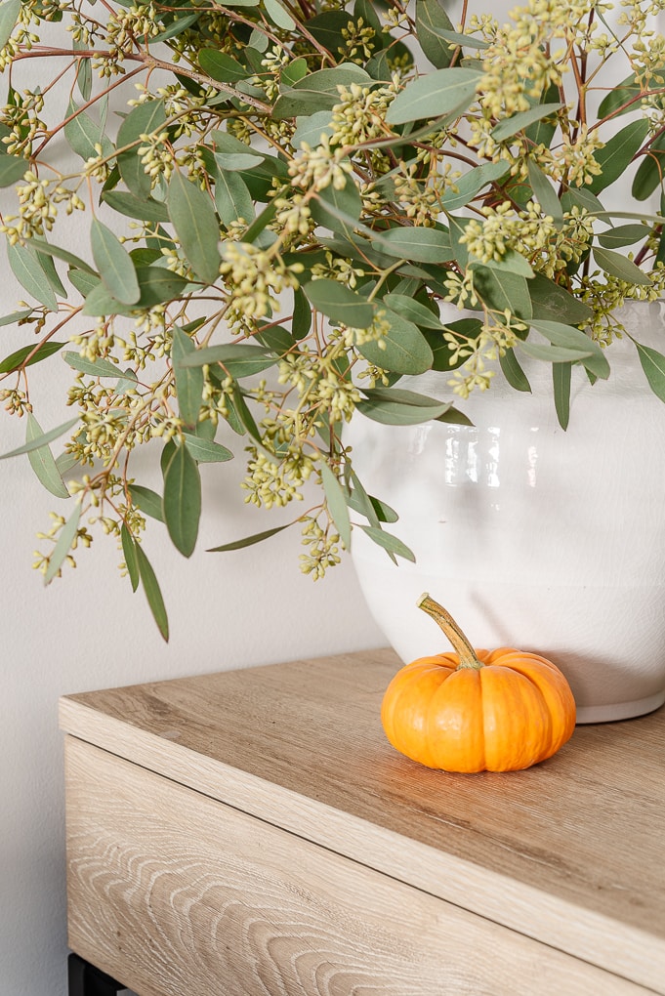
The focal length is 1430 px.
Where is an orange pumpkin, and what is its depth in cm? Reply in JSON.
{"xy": [477, 706], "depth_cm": 63.1}
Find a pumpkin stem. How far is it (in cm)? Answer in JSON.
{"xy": [450, 632], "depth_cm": 66.3}
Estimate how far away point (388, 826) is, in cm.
58.9
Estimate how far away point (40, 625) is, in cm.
79.7
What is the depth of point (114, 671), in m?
0.83
